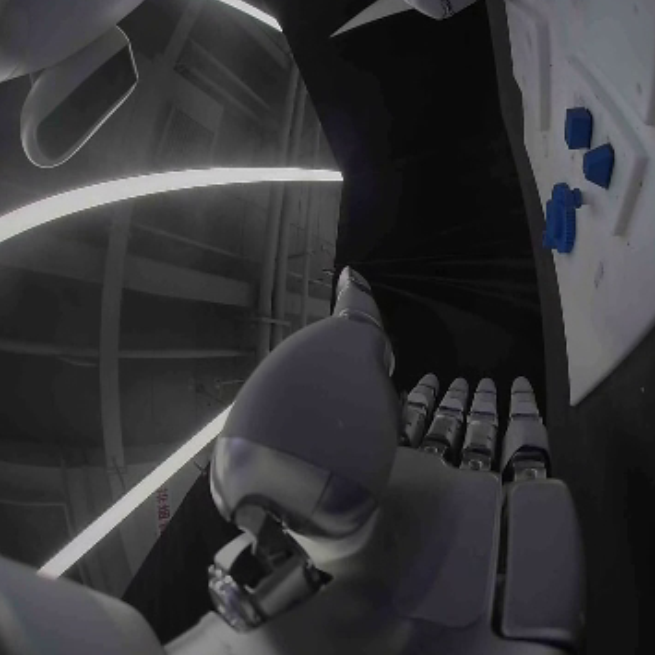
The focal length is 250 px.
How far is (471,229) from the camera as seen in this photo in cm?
102.5

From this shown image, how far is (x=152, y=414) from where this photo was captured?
1.957m

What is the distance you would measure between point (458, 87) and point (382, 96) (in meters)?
0.425

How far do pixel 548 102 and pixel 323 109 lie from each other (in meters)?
1.571

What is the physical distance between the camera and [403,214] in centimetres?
124.5

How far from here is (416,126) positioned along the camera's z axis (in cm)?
119.8

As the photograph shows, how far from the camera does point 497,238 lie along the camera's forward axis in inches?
36.33

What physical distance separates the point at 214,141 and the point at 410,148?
1982 millimetres

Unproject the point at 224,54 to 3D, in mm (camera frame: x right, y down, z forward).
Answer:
(-1252, -2323, 2014)

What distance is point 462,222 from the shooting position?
3.501ft

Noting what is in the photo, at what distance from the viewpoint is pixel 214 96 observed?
6.890 ft

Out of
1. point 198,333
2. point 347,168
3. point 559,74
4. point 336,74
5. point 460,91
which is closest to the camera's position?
point 559,74

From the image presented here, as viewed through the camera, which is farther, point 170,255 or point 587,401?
point 170,255

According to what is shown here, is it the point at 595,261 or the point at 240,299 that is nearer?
the point at 595,261

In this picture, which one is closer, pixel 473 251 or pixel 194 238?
pixel 473 251

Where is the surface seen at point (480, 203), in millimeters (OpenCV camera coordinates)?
(735, -479, 1007)

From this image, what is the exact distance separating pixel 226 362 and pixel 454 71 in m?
2.623

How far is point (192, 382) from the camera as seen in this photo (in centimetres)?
226.4

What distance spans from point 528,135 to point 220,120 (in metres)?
2.840

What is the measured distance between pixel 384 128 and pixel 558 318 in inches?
57.53

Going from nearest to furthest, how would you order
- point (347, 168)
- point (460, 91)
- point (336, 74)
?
point (460, 91)
point (336, 74)
point (347, 168)

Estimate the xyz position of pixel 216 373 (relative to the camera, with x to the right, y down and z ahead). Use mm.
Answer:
(-1107, 376, 2411)

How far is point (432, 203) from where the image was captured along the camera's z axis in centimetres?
119.6
